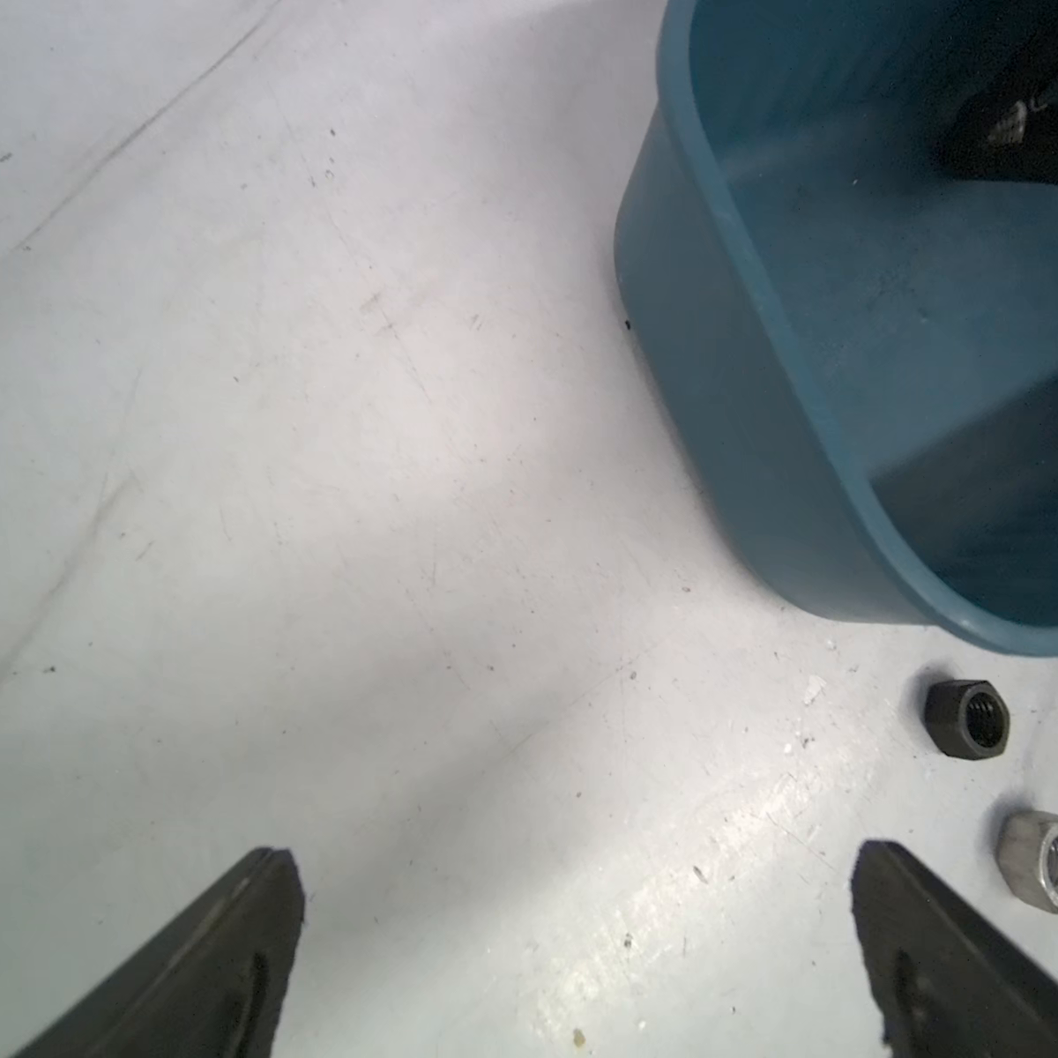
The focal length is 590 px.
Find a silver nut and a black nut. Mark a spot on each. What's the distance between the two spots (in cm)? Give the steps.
Silver nut: pixel (1044, 853), depth ≈ 17.7 cm
Black nut: pixel (967, 718), depth ≈ 18.8 cm
Gap in the image plane ≈ 3.9 cm
Depth gap = 18.8 − 17.7 = 1.1 cm
Distance = √(gap in the image plane² + depth gap²) = √(3.9² + 1.1²) = 4.1 cm
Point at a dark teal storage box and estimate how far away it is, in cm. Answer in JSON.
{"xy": [997, 391], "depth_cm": 21.4}
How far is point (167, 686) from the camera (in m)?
0.129
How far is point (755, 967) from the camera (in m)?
0.158
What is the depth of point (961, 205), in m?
0.221
